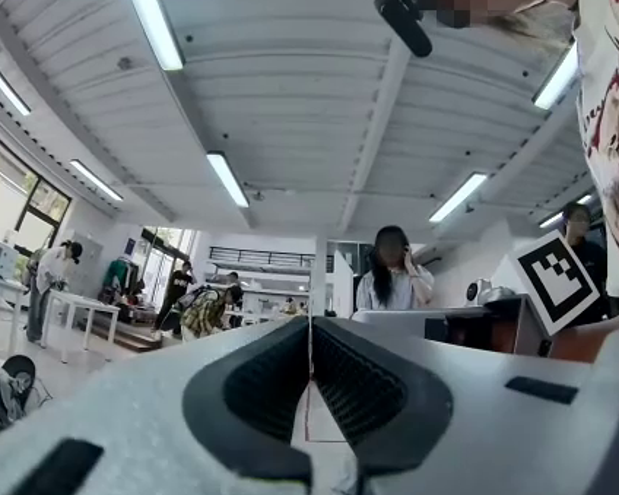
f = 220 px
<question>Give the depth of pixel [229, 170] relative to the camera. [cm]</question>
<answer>Roughly 237.9cm.</answer>
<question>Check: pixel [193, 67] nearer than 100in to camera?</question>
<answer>yes</answer>
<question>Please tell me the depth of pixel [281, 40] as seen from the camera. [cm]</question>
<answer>Its depth is about 125.1cm.</answer>
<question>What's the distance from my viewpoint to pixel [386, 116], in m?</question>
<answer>Estimated at 1.725m.</answer>
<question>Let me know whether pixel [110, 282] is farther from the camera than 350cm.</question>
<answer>yes</answer>
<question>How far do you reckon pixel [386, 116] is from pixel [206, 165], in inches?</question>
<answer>It comes to 98.0in.</answer>
